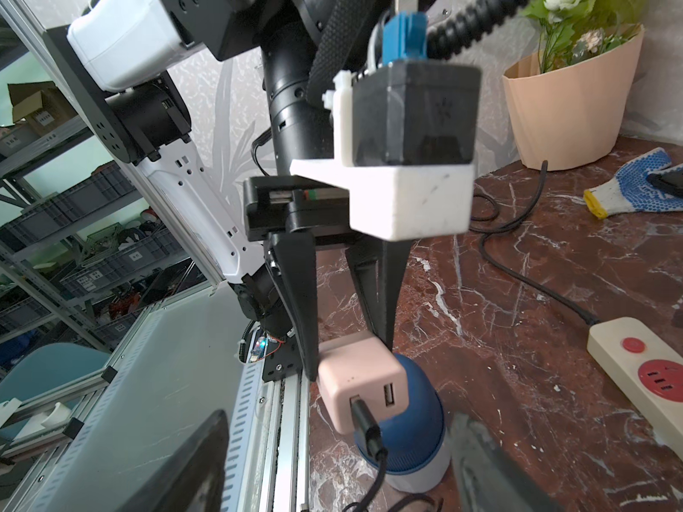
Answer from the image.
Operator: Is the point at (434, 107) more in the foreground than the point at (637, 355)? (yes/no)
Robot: Yes.
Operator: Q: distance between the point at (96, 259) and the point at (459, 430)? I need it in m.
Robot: The distance is about 2.924 m.
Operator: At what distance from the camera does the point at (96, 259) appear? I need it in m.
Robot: Roughly 2.246 m.
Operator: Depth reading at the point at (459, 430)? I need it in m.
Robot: Roughly 0.089 m.
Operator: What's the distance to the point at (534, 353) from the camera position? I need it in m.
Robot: 0.339 m, roughly.
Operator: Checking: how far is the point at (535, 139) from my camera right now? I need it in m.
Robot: About 0.568 m.
